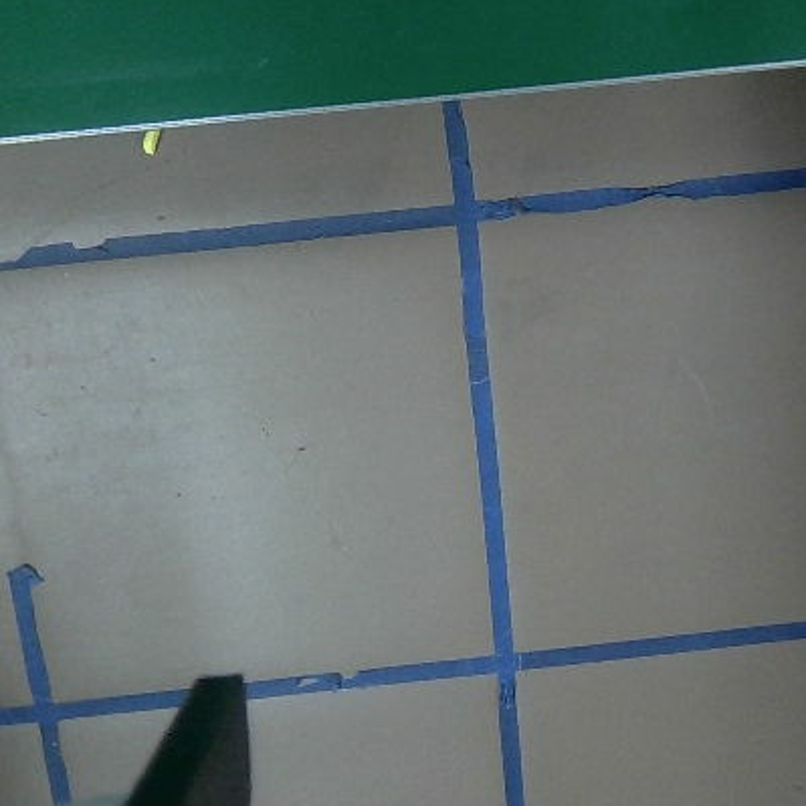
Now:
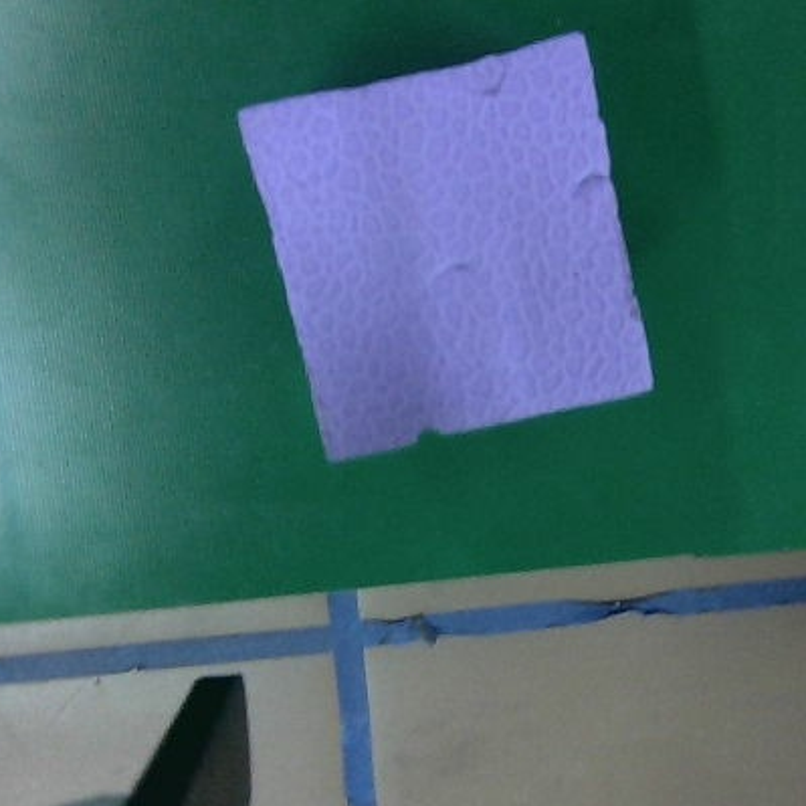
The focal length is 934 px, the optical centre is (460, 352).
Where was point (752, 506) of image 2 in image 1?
[733, 27]
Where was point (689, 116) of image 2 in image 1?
out of view
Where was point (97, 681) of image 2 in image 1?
[297, 245]
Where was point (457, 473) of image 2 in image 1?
[555, 4]
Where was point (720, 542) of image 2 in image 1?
[714, 51]
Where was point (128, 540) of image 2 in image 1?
[360, 44]
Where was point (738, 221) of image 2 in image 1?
out of view
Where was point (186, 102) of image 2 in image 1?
out of view
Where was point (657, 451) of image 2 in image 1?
out of view
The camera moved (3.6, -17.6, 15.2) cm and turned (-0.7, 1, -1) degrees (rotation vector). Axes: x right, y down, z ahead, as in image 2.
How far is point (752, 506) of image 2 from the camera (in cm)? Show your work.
In image 1: (733, 27)
Lens distortion: small
Without the rotation = (733, 27) rotated by (0.7, -1, 1) degrees = (722, 20)
Shift in y = 20 - 506 = -486 px
Pixels from centre = 20 - 352 = -332 px
Depth = (focal length · move down - pixels from centre · move ahead) / shift = (934 · (-17.6) - (-332) · 15.2) / (-486) = (-16438.4 - (-5046.4)) / (-486) = -11392 / (-486) = 23.4 cm
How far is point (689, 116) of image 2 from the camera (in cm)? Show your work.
In image 1: out of view, so can't triangulate
Depth ≈ 21.6 cm
